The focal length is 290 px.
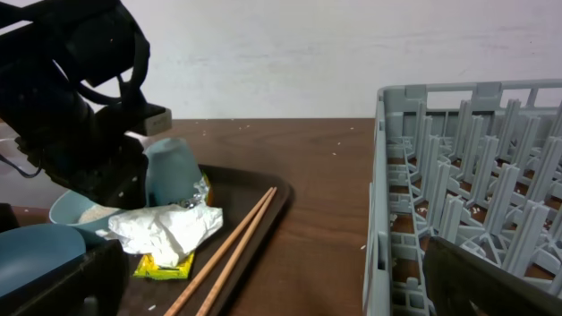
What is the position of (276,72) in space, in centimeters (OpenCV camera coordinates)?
(-0.8, -17.6, 59.5)

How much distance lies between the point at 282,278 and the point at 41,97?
260mm

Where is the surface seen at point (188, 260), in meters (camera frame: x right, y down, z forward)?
(-0.098, 0.109, 0.305)

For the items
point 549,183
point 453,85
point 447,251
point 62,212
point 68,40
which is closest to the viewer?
point 447,251

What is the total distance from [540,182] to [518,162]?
6.8 centimetres

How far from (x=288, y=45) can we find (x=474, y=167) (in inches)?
14.89

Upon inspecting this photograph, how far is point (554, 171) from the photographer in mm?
295

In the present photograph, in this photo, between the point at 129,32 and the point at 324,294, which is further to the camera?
the point at 324,294

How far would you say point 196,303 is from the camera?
0.269 meters

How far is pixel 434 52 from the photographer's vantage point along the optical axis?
1.642 ft

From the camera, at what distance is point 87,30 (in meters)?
0.227

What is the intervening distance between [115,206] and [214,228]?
106mm

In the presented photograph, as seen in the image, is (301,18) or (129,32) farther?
(301,18)

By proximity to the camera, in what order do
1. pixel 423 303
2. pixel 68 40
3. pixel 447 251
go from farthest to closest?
pixel 423 303
pixel 68 40
pixel 447 251

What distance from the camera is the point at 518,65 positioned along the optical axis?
478 mm

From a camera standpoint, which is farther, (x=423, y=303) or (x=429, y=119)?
(x=429, y=119)

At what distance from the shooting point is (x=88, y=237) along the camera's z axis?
315 millimetres

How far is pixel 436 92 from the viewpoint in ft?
1.450

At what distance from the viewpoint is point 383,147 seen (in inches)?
11.53

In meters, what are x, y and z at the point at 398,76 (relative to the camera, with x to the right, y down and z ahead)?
(0.217, -0.150, 0.535)

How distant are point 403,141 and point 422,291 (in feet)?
0.857

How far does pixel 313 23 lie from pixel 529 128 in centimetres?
36.6

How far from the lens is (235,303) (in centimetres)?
27.1
